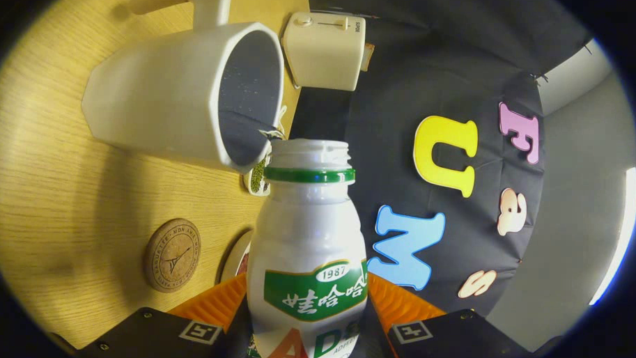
> which one is more distant point (x=451, y=179) or the round cork coaster at pixel (x=172, y=255)
point (x=451, y=179)
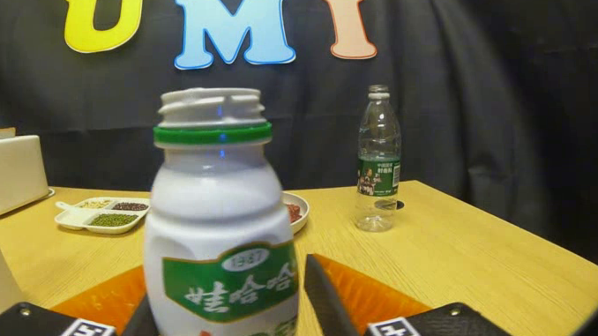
> which one is more distant the orange flat coaster at pixel (x=369, y=296) or the pale wooden table at pixel (x=467, y=260)
pale wooden table
